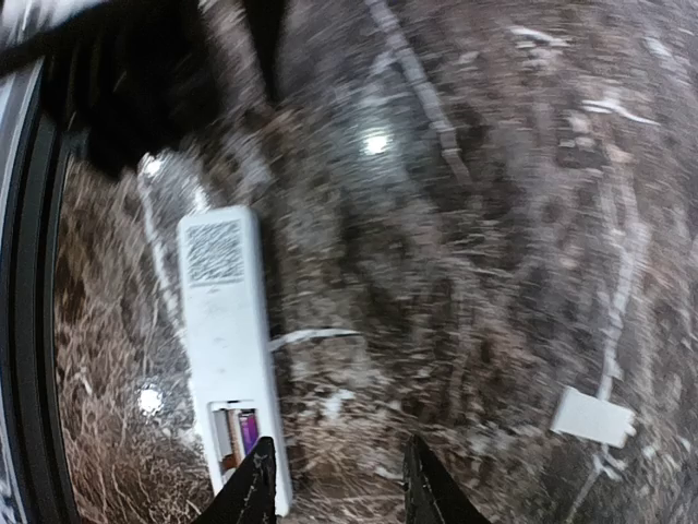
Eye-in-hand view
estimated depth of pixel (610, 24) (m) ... 0.207
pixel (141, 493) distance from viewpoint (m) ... 0.166
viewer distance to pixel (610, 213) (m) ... 0.186
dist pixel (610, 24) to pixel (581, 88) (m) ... 0.098
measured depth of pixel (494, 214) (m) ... 0.186
